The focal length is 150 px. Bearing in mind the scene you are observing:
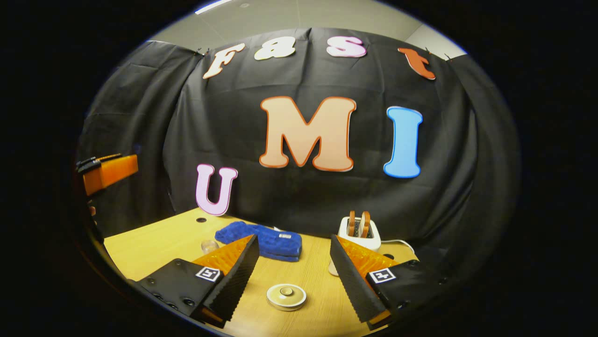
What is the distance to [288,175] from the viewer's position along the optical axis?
60.6cm

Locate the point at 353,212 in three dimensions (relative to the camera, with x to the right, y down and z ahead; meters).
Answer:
(0.172, 0.144, 0.440)

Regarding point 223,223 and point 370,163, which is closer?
point 370,163

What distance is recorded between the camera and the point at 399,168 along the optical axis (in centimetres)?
47.4

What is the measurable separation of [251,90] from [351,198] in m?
0.699

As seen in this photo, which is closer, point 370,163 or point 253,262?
point 253,262

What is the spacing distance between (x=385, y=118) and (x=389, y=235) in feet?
1.825

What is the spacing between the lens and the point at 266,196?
0.654 metres

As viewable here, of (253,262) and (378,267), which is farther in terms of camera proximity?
(253,262)

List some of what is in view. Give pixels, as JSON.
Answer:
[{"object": "lidded teacup", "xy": [286, 296]}]

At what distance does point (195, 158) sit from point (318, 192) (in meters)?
0.702

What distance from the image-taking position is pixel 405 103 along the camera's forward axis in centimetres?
42.5

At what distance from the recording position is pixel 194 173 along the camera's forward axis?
70.4cm

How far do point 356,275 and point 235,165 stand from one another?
699 millimetres

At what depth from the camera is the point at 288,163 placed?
1.957 feet

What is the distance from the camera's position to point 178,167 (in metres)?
0.650

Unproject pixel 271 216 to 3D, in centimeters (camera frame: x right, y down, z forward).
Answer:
(-13.5, 23.3, 66.5)

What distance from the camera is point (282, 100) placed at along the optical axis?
55.6cm
